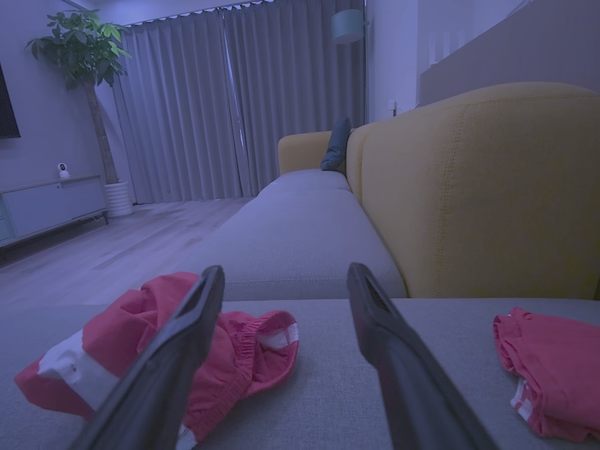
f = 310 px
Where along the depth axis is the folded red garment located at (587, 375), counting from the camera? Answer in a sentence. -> I'd say 0.24 meters.
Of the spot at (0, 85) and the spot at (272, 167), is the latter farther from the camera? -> yes
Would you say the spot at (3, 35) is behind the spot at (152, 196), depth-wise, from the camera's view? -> no
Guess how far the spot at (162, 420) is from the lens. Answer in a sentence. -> The depth is 0.06 meters.
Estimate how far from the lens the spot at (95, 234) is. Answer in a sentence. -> I'd say 2.64 meters.
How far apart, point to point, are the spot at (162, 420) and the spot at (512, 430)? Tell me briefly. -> Roughly 0.29 meters in a straight line.
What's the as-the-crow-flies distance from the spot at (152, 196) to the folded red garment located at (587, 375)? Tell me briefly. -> approx 4.43 meters
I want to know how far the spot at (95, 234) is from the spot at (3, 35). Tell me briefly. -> Straight line: 1.72 meters.
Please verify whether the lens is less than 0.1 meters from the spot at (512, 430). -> no
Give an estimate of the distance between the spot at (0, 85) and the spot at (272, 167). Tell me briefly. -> Close to 2.58 meters.
